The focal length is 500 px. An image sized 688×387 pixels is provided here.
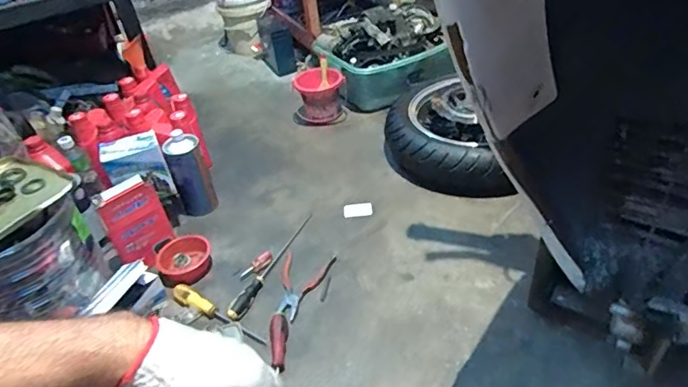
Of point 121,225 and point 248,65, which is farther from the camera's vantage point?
point 248,65

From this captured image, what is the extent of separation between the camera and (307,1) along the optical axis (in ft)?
5.715

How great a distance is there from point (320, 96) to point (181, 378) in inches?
50.60

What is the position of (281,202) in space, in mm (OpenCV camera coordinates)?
(-166, 24, 1322)

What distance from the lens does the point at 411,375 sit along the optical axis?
881 millimetres

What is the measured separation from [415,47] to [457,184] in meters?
0.567

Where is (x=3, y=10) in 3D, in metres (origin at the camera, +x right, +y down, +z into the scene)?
(-0.932, -0.500, 1.382)

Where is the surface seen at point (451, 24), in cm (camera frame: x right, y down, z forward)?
(7.0, -10.9, 32.1)

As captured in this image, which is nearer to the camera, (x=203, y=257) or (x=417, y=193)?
(x=203, y=257)

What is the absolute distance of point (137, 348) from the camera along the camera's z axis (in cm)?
35.6

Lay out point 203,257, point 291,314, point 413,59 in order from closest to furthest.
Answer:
point 291,314 < point 203,257 < point 413,59

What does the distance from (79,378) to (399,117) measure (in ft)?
3.729

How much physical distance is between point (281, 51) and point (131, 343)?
1.857 metres

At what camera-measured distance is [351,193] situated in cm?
132.8

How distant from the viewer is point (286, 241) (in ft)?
3.927

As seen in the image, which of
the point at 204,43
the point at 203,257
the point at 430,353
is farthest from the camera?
the point at 204,43

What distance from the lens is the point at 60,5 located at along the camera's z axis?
142.2cm

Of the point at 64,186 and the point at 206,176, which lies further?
the point at 206,176

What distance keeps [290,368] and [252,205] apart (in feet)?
1.694

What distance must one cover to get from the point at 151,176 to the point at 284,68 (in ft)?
3.496

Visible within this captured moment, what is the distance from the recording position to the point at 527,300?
0.987m

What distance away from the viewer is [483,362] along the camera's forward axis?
34.97 inches

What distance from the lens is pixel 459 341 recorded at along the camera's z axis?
3.056 ft
